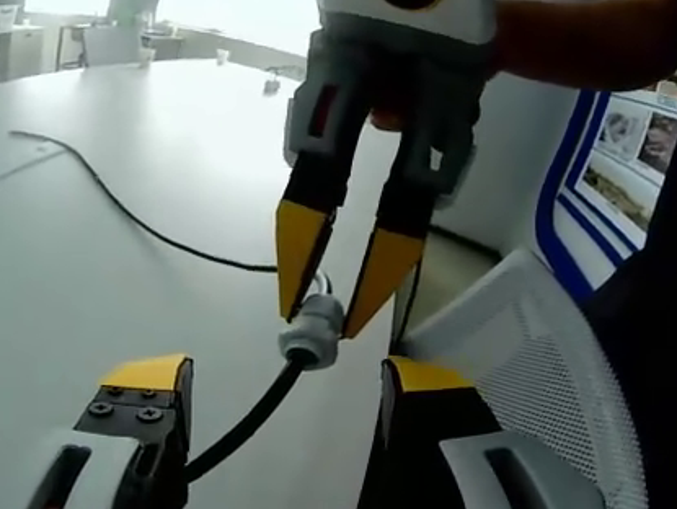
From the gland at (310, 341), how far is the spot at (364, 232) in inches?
17.4 inches
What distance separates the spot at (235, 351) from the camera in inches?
11.5 inches
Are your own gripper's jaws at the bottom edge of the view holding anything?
No, the two yellow-tipped jaws at the bottom are open with nothing gripped between them.
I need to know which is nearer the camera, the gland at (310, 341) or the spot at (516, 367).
the gland at (310, 341)
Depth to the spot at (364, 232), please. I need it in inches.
22.0 inches
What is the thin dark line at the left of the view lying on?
The white table
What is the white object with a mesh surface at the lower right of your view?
A chair back
